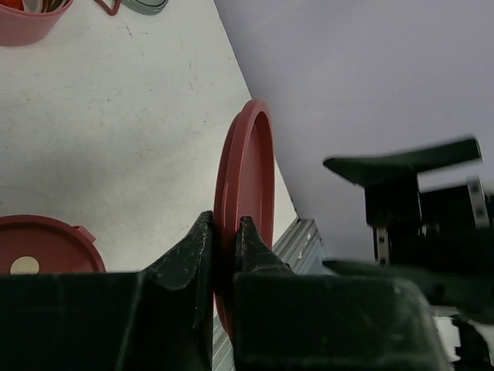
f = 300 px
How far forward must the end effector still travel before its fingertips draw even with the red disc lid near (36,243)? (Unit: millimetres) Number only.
47
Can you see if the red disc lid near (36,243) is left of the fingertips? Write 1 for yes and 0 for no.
1
